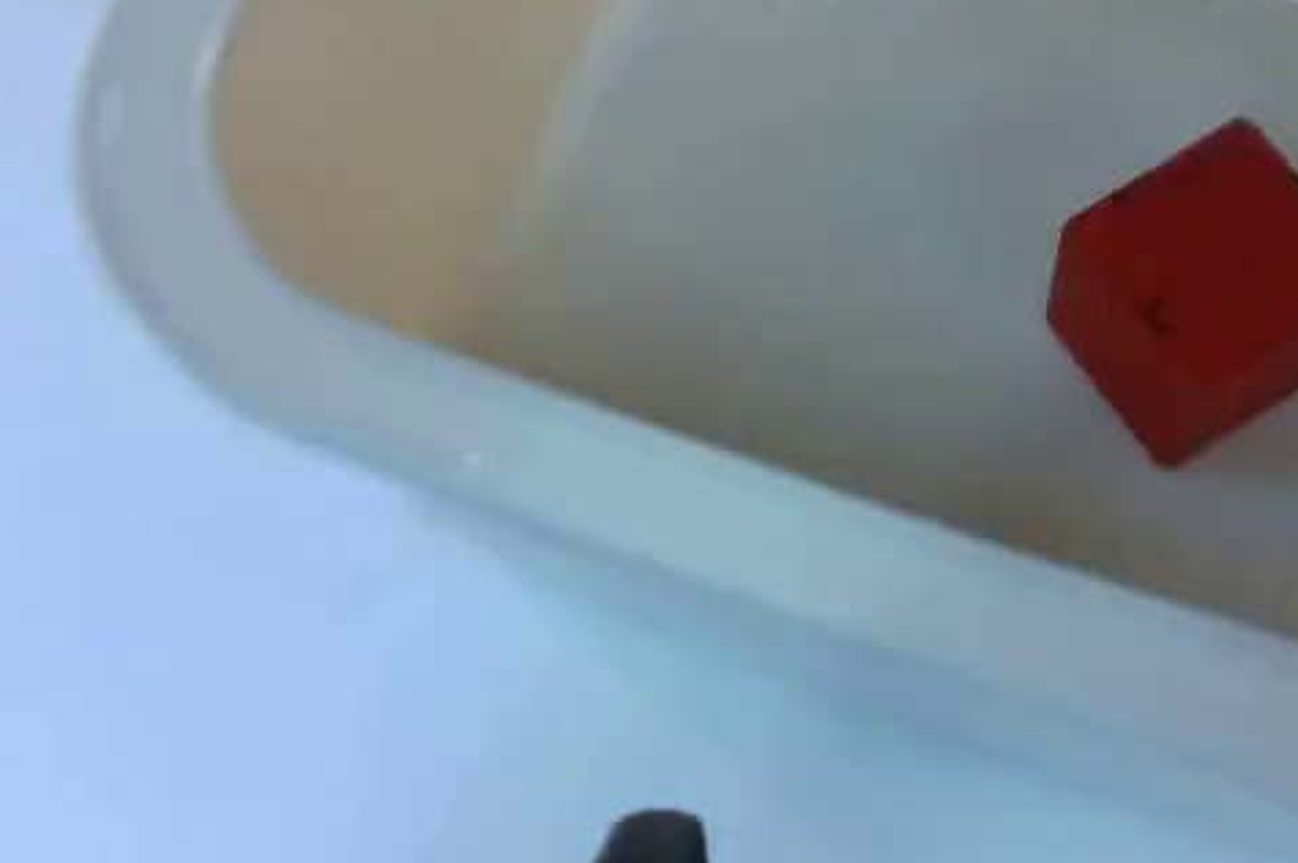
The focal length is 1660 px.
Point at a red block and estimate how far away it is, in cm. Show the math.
Position in the image: (1211, 285)
Endpoints: (1132, 184), (1290, 394)
Size in the image = √((1290 − 1132)² + (394 − 184)²) = 263 px
Actual size ≈ 6.0 cm
Depth = focal length × actual size ÷ size in the image = 1660 × 6.0 ÷ 263 = 37.9 cm
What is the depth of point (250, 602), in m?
0.400
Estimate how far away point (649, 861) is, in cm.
10.4
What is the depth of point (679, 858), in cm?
10.5
